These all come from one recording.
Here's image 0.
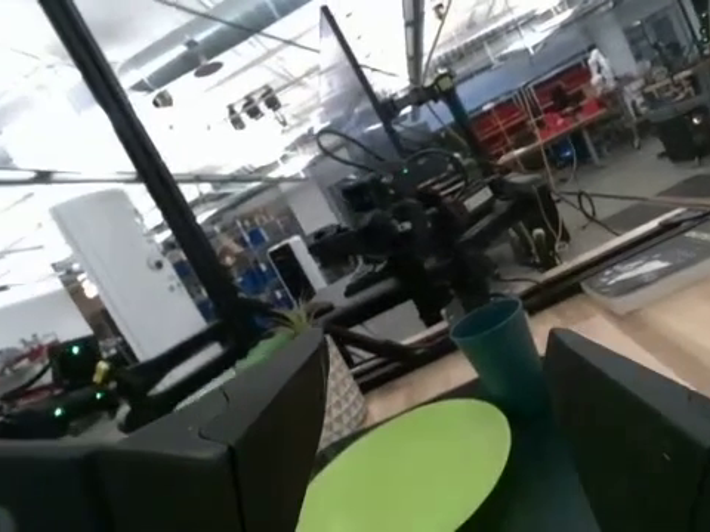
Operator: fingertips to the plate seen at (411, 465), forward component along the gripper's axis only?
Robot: 0.291 meters
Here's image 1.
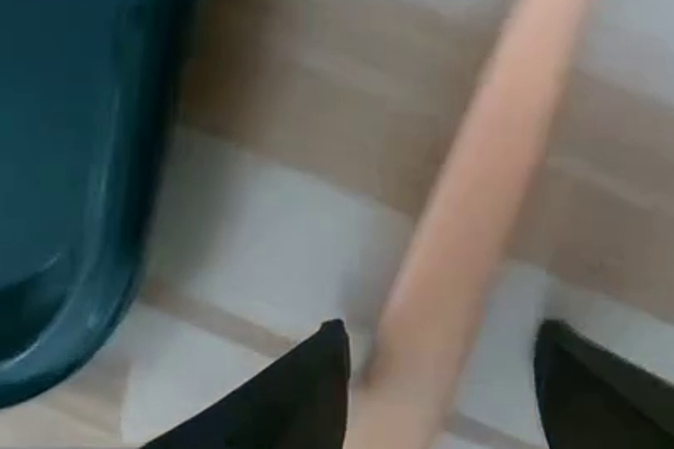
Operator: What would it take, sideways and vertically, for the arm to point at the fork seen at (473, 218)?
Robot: 0.005 meters right; 0.027 meters up
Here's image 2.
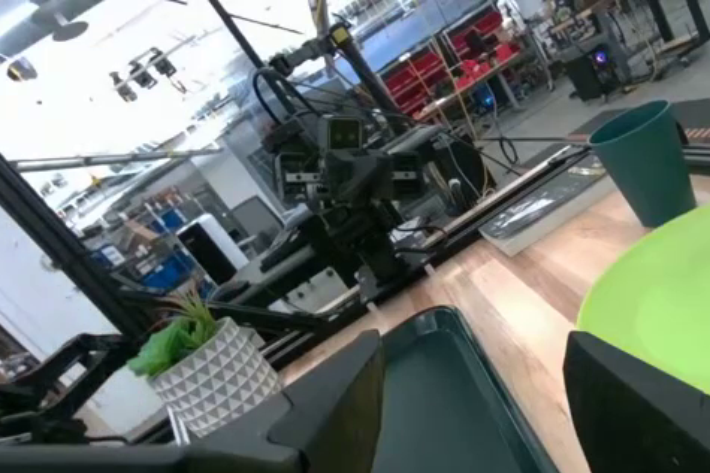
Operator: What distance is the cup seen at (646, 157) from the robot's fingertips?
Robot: 0.421 meters
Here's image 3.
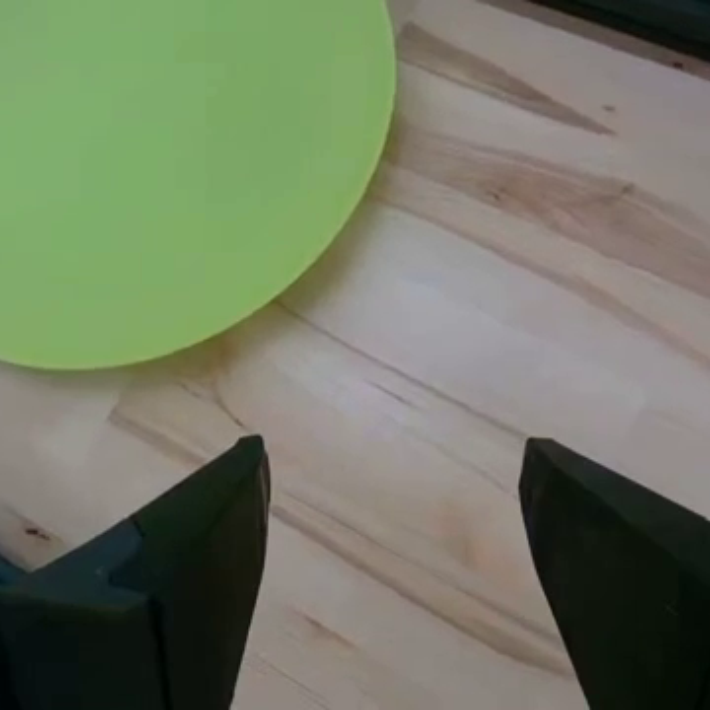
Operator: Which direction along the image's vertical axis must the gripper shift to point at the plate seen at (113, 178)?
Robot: up
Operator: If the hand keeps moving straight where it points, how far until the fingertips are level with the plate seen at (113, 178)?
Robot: 0.216 meters
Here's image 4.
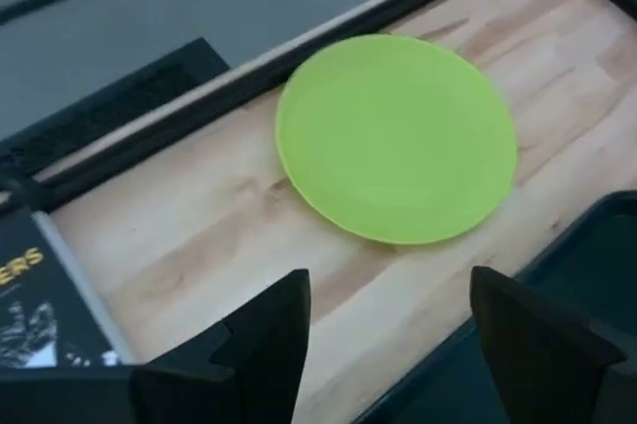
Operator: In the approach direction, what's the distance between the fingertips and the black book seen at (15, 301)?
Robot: 0.183 meters
